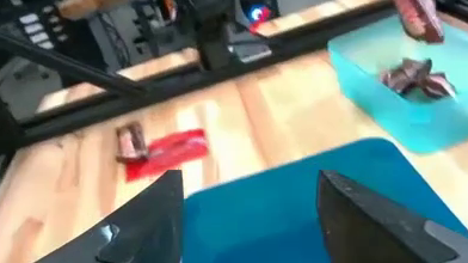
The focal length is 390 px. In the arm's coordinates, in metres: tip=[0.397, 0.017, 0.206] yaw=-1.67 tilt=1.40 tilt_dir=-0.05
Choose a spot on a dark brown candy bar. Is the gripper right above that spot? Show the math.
Dark brown candy bar: at (416, 0)
Going straight down, the gripper lands: below the picture
Gap right in the picture ≈ 0.162 m
Gap up in the picture ≈ 0.298 m
Picture right, in the arm's axes = (cos(yaw), sin(yaw)) = (cos(-1.67), sin(-1.67)) = (-0.099, -0.995)
Picture up, in the arm's axes = (-sin(yaw), cos(yaw)) = (0.995, -0.099)
Move = gap right × picture right + gap up × picture up = 0.162 × (-0.099, -0.995) + 0.298 × (0.995, -0.099) = (0.280, -0.191) m
Goal = tip + move = (0.397, 0.017) + (0.280, -0.191) = (0.677, -0.174) m
Distance to move = √(0.280² + (-0.191)²) = 0.339 m
Lined up (within 0.02 m)? 0.339 ≥ 0.02, so no
